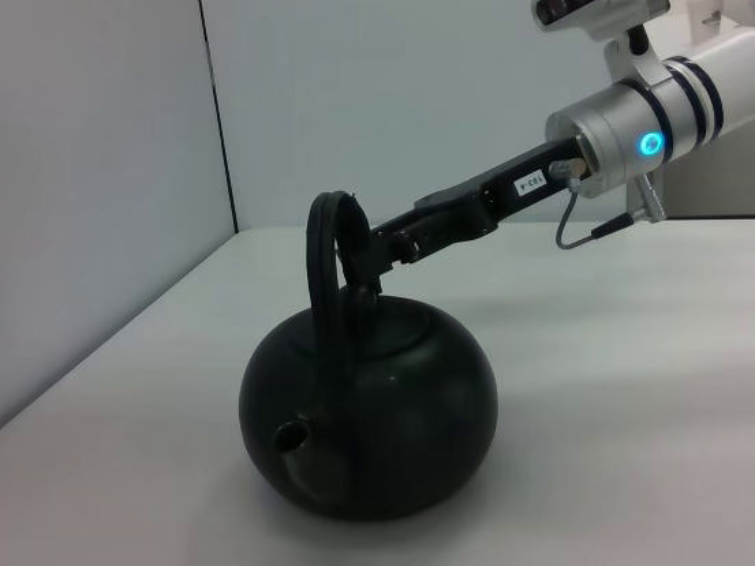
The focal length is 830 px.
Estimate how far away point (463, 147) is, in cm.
82.6
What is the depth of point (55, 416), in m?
0.568
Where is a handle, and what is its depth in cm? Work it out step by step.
Location: (337, 218)
Edge pixels: (331, 393), (340, 191)
Apparent size = √((340 - 331)² + (393 - 191)²) = 202 px
Real size ≈ 9.8 cm
Distance from the camera = focal length · real size / apparent size = 830 · 9.8 / 202 = 40.3 cm
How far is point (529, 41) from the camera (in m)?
0.775
